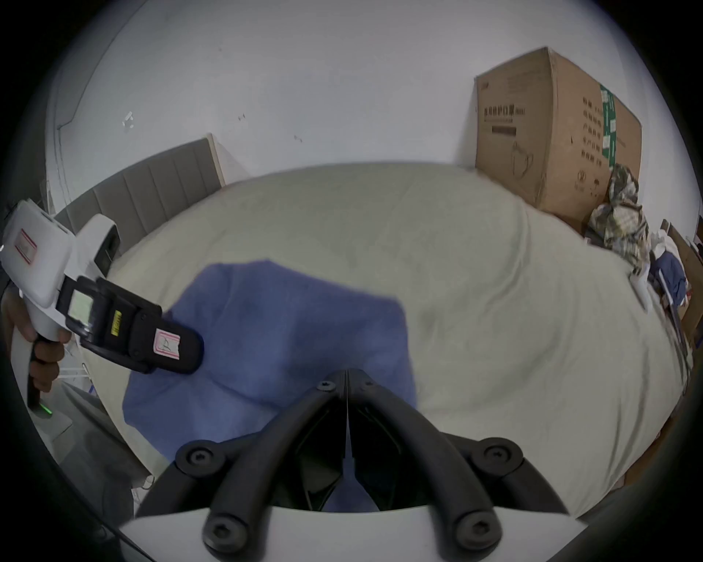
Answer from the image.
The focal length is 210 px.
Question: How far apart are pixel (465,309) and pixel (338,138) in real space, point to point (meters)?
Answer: about 1.060 m

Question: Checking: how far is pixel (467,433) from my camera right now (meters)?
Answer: about 0.106 m

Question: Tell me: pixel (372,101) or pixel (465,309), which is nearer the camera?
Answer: pixel (465,309)

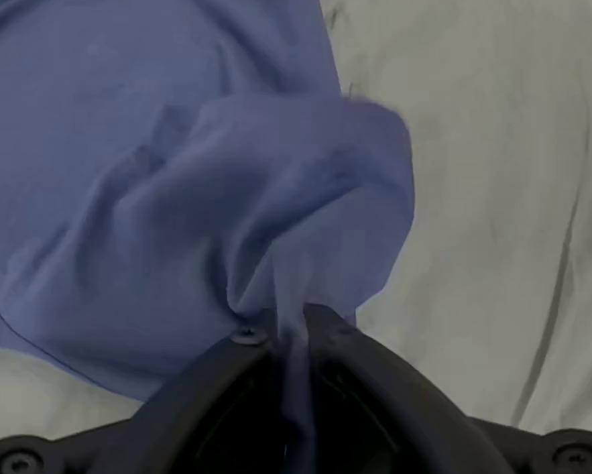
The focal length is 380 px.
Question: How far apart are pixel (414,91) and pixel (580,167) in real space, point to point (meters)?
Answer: about 0.110 m

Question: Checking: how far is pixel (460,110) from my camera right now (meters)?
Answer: about 0.196 m

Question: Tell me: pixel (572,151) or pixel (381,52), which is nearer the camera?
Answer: pixel (572,151)

